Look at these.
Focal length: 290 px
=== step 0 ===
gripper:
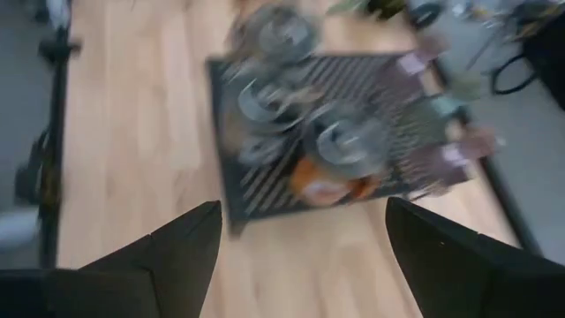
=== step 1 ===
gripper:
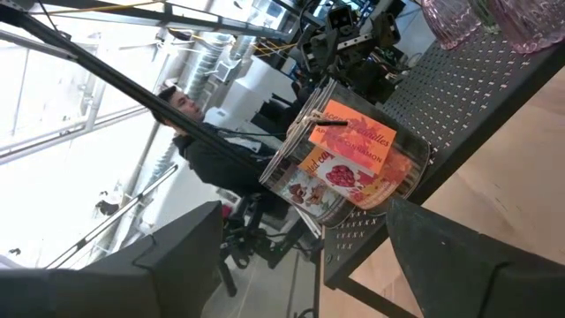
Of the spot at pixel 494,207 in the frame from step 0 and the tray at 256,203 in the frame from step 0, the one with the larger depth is the spot at pixel 494,207 in the frame from step 0.
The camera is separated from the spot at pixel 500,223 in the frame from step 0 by 52 centimetres.
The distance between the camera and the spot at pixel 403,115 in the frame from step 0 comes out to 40 centimetres.
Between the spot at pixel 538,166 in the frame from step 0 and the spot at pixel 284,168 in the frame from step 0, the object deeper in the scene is the spot at pixel 538,166 in the frame from step 0.
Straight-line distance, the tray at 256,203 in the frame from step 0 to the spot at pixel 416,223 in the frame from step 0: 23 centimetres.
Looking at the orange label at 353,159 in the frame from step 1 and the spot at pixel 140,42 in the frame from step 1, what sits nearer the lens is the orange label at 353,159 in the frame from step 1.
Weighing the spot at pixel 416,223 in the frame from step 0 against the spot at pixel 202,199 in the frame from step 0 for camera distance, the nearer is the spot at pixel 416,223 in the frame from step 0.
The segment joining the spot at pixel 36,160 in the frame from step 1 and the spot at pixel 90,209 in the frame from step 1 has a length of 89 centimetres.
